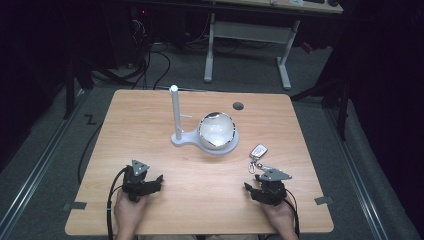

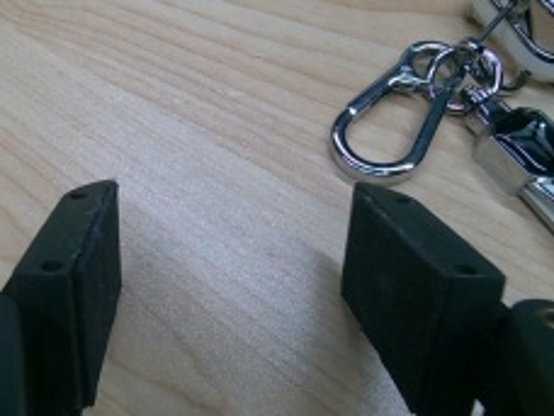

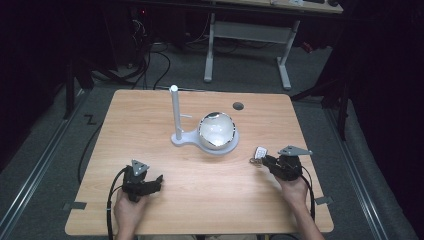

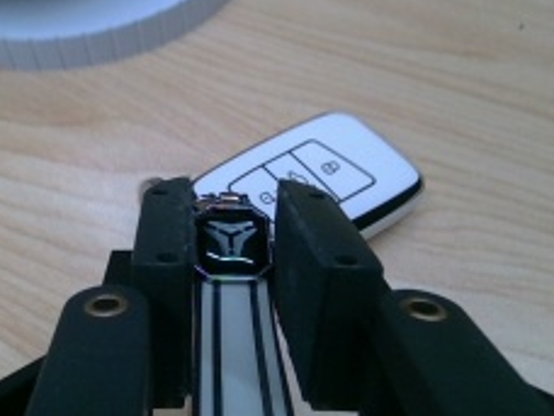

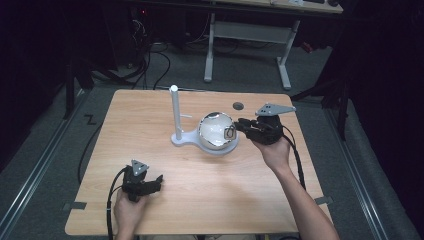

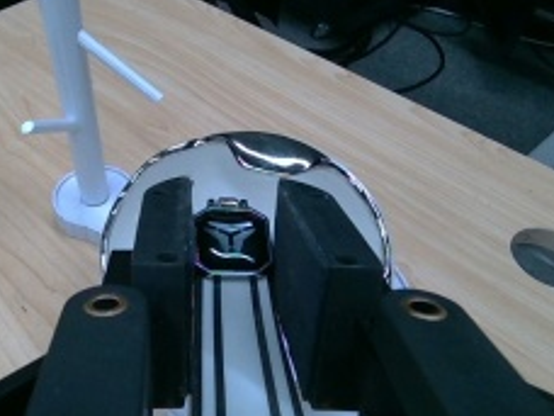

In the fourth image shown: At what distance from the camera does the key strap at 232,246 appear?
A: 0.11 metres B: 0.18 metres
A
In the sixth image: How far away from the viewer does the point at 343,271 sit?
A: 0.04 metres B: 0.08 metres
B
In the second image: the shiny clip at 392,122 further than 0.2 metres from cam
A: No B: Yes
A
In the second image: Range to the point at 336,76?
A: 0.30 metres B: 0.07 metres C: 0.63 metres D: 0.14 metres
D
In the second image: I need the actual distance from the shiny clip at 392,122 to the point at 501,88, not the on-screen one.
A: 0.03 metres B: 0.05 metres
A
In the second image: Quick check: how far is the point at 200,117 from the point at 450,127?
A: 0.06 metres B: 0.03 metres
A
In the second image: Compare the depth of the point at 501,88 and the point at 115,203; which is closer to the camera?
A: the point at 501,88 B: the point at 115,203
B
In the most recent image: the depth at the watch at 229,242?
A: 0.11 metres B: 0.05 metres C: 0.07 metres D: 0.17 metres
A
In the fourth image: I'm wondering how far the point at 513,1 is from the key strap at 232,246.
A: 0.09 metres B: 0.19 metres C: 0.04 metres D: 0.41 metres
B
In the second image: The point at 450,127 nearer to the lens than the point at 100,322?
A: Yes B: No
B
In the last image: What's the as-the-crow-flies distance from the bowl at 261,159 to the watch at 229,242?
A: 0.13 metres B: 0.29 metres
A
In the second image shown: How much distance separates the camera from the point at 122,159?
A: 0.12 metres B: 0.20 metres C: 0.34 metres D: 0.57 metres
A
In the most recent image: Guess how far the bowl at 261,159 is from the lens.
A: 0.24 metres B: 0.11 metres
A
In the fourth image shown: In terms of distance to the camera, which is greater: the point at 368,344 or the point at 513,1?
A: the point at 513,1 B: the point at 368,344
A
